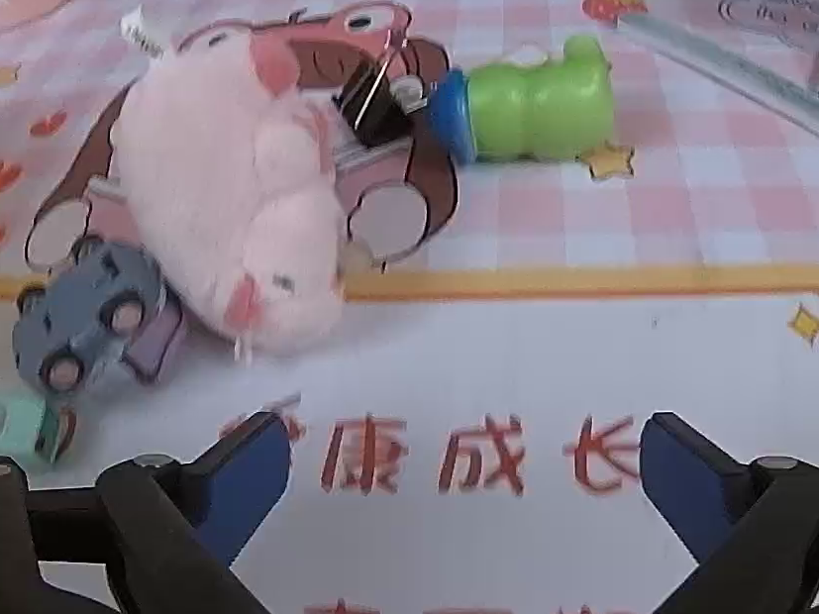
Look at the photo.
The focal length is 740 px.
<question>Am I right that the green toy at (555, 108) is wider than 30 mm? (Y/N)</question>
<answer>Y</answer>
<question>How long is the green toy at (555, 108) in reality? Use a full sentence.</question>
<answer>Based on the photo, the length of the green toy at (555, 108) is estimated at 73 mm.</answer>
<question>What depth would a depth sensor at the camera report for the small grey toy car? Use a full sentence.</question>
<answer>Along the camera's viewing axis, the small grey toy car is 216 mm out.</answer>
